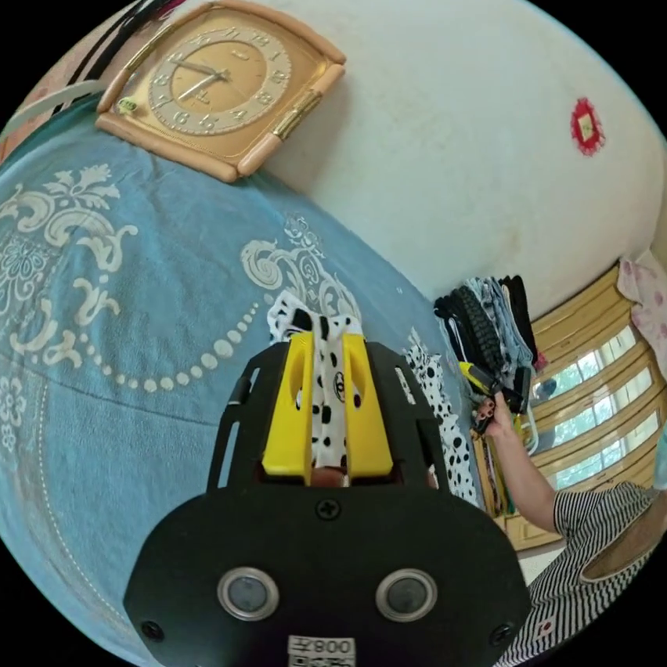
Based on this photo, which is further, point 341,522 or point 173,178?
point 173,178

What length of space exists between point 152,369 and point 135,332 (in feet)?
0.142

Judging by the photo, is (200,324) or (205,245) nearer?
(200,324)

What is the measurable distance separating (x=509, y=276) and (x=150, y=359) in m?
1.271

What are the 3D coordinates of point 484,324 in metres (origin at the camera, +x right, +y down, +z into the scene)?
(0.691, -0.048, 0.868)

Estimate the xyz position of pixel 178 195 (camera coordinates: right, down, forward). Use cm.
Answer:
(-25.6, -23.5, 27.1)

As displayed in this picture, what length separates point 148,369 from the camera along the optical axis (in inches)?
6.41

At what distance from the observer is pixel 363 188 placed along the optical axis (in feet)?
2.015

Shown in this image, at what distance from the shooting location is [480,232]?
0.791 meters

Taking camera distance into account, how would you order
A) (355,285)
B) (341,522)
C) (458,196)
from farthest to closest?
(458,196) > (355,285) > (341,522)

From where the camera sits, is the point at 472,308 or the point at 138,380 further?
the point at 472,308

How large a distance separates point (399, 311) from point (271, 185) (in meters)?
0.529

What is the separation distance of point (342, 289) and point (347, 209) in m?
0.364

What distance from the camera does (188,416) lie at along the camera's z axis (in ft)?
0.566

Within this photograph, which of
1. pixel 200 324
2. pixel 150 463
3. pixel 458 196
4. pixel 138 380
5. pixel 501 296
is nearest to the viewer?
pixel 150 463

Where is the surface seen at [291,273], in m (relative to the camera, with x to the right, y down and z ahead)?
(-0.076, -0.109, 0.388)

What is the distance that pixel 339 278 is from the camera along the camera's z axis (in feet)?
1.649

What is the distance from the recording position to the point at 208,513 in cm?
4.0

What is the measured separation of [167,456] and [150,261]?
0.220 m

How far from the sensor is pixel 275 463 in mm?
60

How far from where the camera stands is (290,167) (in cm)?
52.6

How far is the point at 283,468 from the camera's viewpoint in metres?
0.060

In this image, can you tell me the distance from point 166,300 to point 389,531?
0.903ft
